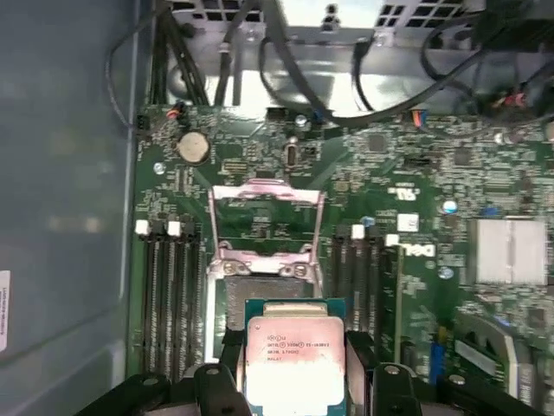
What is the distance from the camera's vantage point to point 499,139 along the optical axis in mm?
232

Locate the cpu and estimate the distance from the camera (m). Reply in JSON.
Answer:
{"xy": [293, 369], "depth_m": 0.149}

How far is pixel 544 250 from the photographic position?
0.730ft

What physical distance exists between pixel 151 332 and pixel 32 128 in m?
0.146

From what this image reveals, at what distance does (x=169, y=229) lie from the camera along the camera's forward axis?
0.703ft

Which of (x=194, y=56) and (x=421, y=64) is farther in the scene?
(x=194, y=56)

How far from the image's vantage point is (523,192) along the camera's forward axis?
230 mm

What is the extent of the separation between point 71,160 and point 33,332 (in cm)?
8.0

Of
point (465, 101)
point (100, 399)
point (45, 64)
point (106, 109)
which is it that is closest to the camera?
point (100, 399)

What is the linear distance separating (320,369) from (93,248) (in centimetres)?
13.7

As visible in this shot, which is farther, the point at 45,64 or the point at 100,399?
the point at 45,64

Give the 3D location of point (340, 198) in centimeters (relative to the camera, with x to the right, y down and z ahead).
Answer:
(4.4, -1.0, 23.1)

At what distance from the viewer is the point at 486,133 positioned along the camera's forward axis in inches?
9.14

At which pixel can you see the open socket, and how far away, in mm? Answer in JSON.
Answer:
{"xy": [259, 273], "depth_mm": 227}

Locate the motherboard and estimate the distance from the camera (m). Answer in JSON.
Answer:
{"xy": [415, 173], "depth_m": 0.232}

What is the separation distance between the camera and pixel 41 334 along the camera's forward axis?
0.488 ft

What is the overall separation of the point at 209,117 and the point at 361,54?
11.6 centimetres

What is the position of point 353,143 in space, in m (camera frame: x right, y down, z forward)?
(0.053, -0.047, 0.233)

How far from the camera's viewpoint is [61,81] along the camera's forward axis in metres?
0.158

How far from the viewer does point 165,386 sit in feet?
0.328
